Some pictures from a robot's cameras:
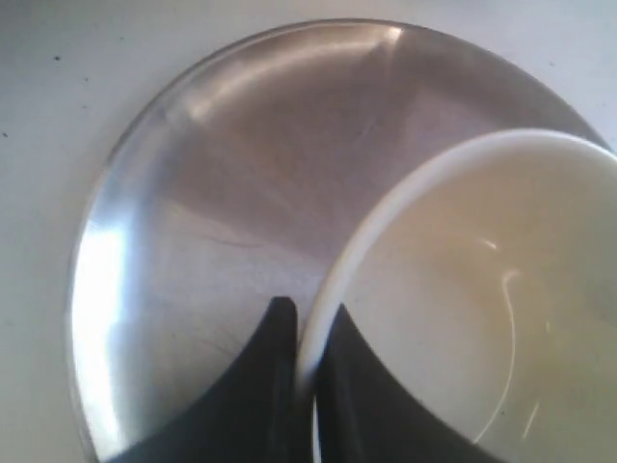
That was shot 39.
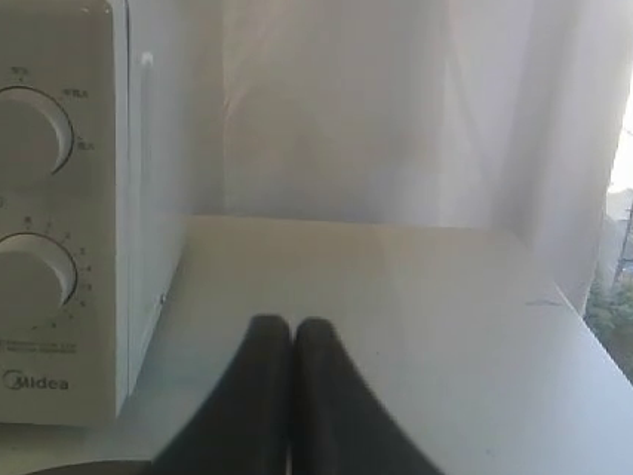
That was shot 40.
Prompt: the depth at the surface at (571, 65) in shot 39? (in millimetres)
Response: about 244 millimeters

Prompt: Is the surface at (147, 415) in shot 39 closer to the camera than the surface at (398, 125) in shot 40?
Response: yep

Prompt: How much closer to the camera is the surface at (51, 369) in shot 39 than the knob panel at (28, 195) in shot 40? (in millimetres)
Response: 178 millimeters

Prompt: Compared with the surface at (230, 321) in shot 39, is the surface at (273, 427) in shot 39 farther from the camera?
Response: nope

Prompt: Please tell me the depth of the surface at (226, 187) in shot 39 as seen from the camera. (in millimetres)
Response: about 191 millimeters

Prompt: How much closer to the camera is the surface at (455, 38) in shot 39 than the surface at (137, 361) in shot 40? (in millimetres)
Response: 220 millimeters

